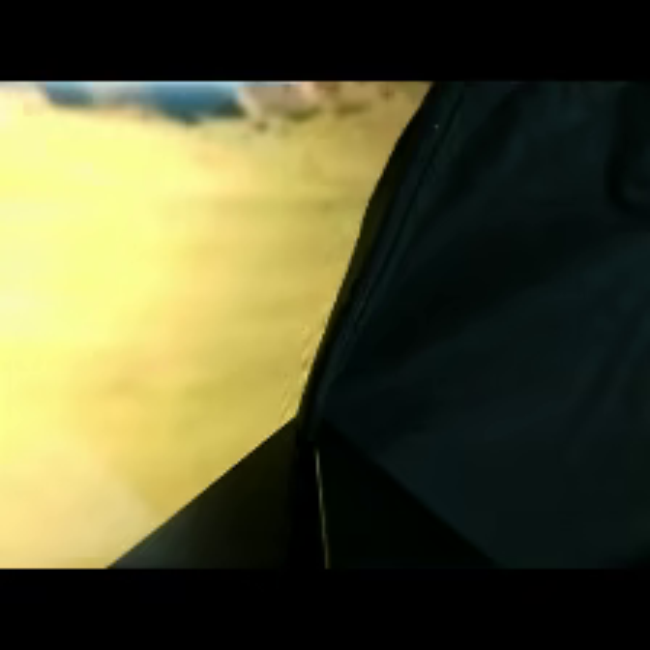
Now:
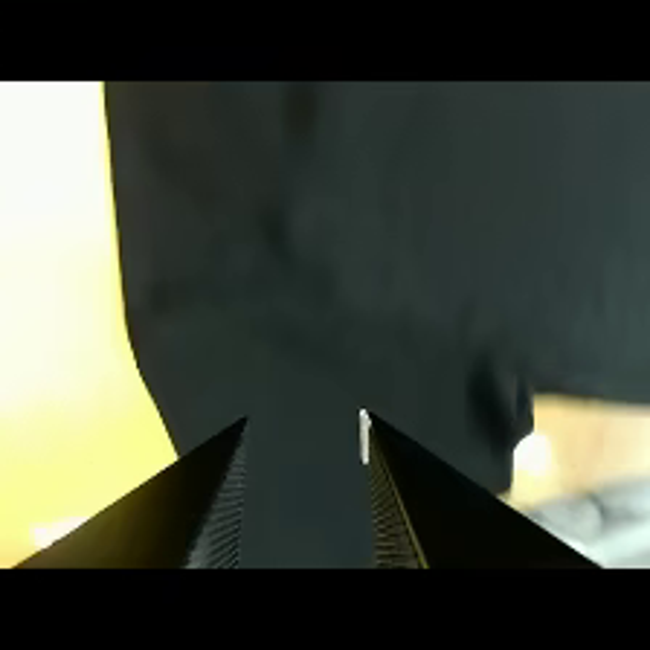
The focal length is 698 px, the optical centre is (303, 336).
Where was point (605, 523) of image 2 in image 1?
out of view
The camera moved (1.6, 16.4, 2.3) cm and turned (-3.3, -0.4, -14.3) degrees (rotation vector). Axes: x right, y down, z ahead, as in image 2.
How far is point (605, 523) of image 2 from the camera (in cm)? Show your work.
Match in image 1: out of view, so can't triangulate
Estimated depth ≈ 55.3 cm
